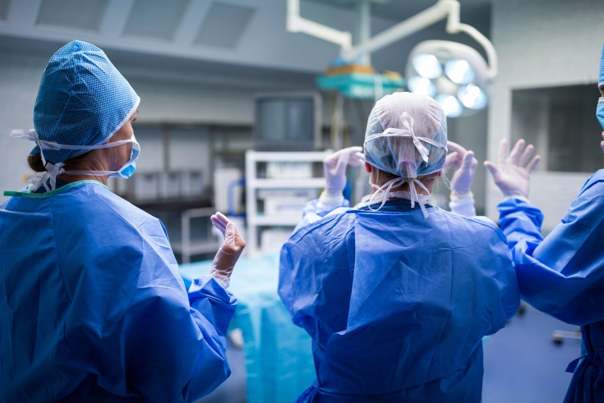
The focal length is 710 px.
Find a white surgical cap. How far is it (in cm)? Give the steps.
Position in the image: (406, 141)
Endpoints: (410, 92), (411, 203)
Size in pixels = √((411 − 410)² + (203 − 92)²) = 111 px
Physical size ≈ 24.9 cm
Distance from the camera = focal length × physical size ÷ size in pixels = 710 × 24.9 ÷ 111 = 159.3 cm
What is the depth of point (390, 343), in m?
1.543
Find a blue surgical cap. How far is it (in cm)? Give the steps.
Position in the image: (80, 100)
Endpoints: (55, 162), (101, 50)
Size in pixels = √((101 − 55)² + (162 − 50)²) = 121 px
Physical size ≈ 25.5 cm
Distance from the camera = focal length × physical size ÷ size in pixels = 710 × 25.5 ÷ 121 = 149.6 cm
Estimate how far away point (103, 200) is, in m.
1.465
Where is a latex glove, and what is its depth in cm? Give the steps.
Position in the image: (226, 249)
Endpoints: (224, 287), (227, 219)
Size in pixels = √((227 − 224)² + (287 − 219)²) = 68 px
Physical size ≈ 16.2 cm
Distance from the camera = focal length × physical size ÷ size in pixels = 710 × 16.2 ÷ 68 = 169.1 cm
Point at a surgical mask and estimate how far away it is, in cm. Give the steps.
Position in the image: (59, 166)
Endpoints: (10, 134), (135, 161)
Size in pixels = √((135 − 10)² + (161 − 134)²) = 128 px
Physical size ≈ 27.3 cm
Distance from the camera = focal length × physical size ÷ size in pixels = 710 × 27.3 ÷ 128 = 151.4 cm
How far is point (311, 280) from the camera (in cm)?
162.3
